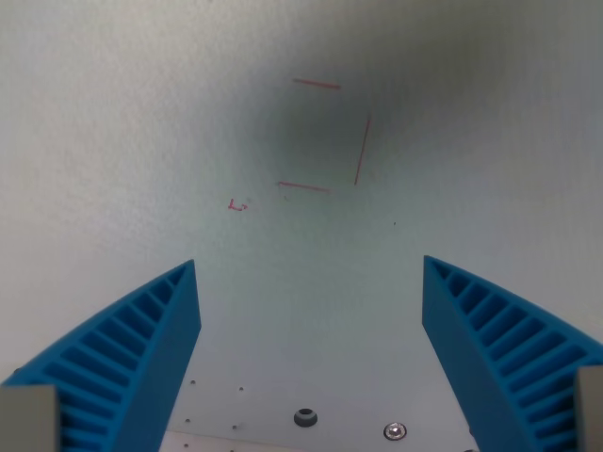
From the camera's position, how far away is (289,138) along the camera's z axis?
1.271ft

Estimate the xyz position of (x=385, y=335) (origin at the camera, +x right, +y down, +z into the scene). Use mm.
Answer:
(67, 78, 460)

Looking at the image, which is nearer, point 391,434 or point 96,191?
point 96,191

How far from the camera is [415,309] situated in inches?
17.67

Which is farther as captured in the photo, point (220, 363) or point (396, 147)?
point (220, 363)

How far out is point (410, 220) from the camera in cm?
41.5

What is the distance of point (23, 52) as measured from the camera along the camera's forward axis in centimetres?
36.3

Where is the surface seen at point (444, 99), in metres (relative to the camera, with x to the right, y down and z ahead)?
(0.092, -0.091, 0.375)

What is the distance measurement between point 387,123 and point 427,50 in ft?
0.17

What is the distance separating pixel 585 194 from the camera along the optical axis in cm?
40.5

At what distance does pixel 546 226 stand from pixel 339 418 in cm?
23.4

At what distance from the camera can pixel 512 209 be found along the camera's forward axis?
16.19 inches

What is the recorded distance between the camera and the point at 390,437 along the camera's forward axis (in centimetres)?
50.8

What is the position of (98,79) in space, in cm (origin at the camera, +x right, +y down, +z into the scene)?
(-13.1, -10.3, 37.1)

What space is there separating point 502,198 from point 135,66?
26.4cm

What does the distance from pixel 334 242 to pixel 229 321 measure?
0.11 meters

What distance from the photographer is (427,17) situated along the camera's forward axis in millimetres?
353

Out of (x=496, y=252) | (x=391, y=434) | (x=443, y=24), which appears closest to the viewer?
(x=443, y=24)

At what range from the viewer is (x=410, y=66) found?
366 millimetres

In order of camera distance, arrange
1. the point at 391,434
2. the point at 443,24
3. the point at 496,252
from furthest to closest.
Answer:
the point at 391,434, the point at 496,252, the point at 443,24

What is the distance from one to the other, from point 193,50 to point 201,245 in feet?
0.45

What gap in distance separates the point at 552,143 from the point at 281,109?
184 mm

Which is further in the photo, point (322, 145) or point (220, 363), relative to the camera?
point (220, 363)
